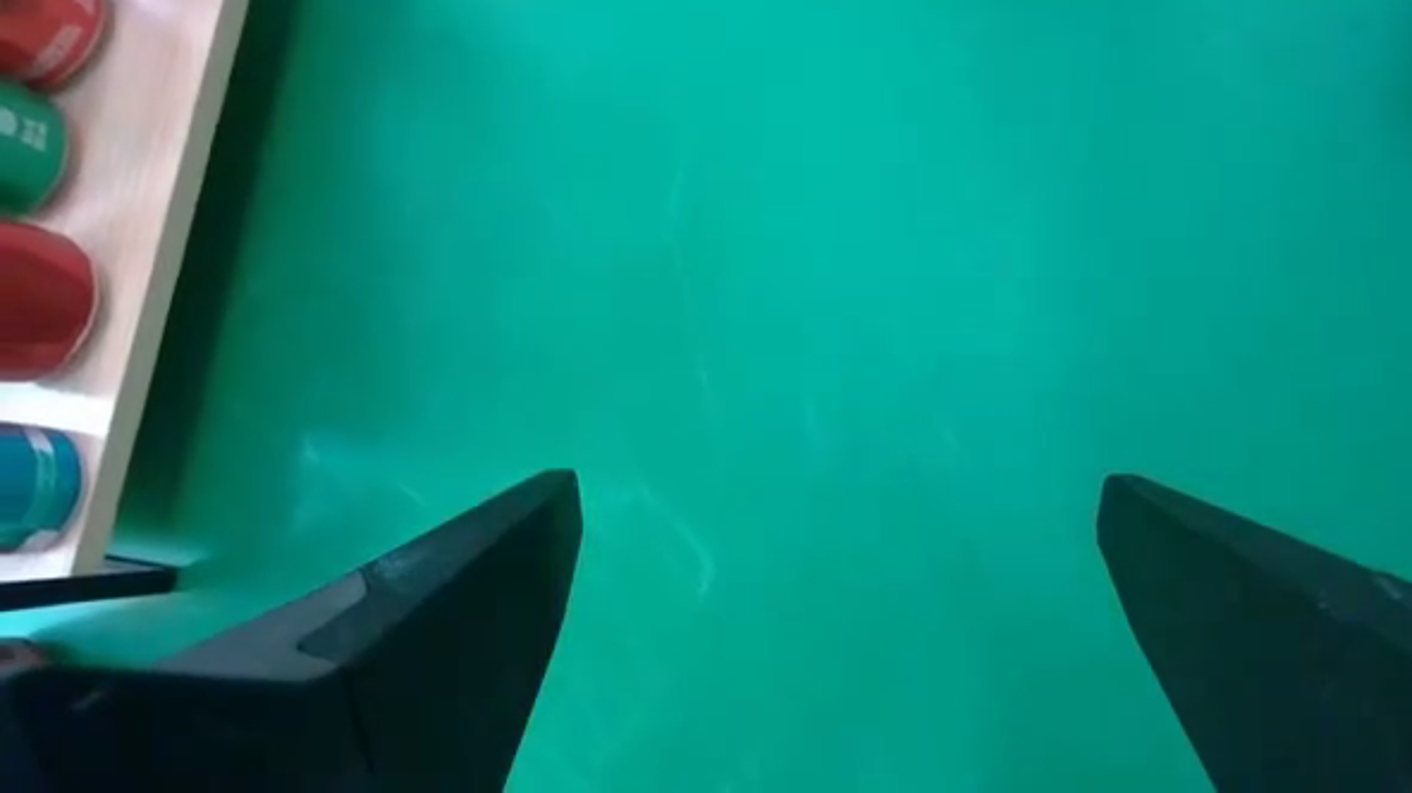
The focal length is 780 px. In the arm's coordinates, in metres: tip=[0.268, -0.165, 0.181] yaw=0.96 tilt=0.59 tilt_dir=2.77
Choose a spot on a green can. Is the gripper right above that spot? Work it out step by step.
Green can: at (44, 168)
Spot straight below the gripper: (880, 531)
Offset right in the picture ≈ -0.354 m
Offset up in the picture ≈ 0.156 m
Picture right, in the arm's axes = (cos(yaw), sin(yaw)) = (cos(0.96), sin(0.96)) = (0.574, 0.819)
Picture up, in the arm's axes = (-sin(yaw), cos(yaw)) = (-0.819, 0.574)
Move = offset right · picture right + offset up · picture up = -0.354 · (0.574, 0.819) + 0.156 · (-0.819, 0.574) = (-0.331, -0.200) m
Goal = tip + move = (0.268, -0.165) + (-0.331, -0.200) = (-0.063, -0.365) m
Distance to move = √((-0.331)² + (-0.200)²) = 0.387 m
Lined up (within 0.02 m)? 0.387 ≥ 0.02, so no
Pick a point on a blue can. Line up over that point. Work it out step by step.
Blue can: at (39, 455)
Spot straight below the gripper: (880, 531)
Offset right in the picture ≈ -0.319 m
Offset up in the picture ≈ 0.030 m
Picture right, in the arm's axes = (cos(yaw), sin(yaw)) = (cos(0.96), sin(0.96)) = (0.574, 0.819)
Picture up, in the arm's axes = (-sin(yaw), cos(yaw)) = (-0.819, 0.574)
Move = offset right · picture right + offset up · picture up = -0.319 · (0.574, 0.819) + 0.030 · (-0.819, 0.574) = (-0.208, -0.244) m
Goal = tip + move = (0.268, -0.165) + (-0.208, -0.244) = (0.060, -0.409) m
Distance to move = √((-0.208)² + (-0.244)²) = 0.321 m
Lined up to begin with (within 0.02 m)? 0.321 ≥ 0.02, so no
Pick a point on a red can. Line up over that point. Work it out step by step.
Red can: at (56, 8)
Spot straight below the gripper: (880, 531)
Offset right in the picture ≈ -0.349 m
Offset up in the picture ≈ 0.226 m
Picture right, in the arm's axes = (cos(yaw), sin(yaw)) = (cos(0.96), sin(0.96)) = (0.574, 0.819)
Picture up, in the arm's axes = (-sin(yaw), cos(yaw)) = (-0.819, 0.574)
Move = offset right · picture right + offset up · picture up = -0.349 · (0.574, 0.819) + 0.226 · (-0.819, 0.574) = (-0.385, -0.156) m
Goal = tip + move = (0.268, -0.165) + (-0.385, -0.156) = (-0.117, -0.321) m
Distance to move = √((-0.385)² + (-0.156)²) = 0.415 m
Lined up to begin with (within 0.02 m)? 0.415 ≥ 0.02, so no
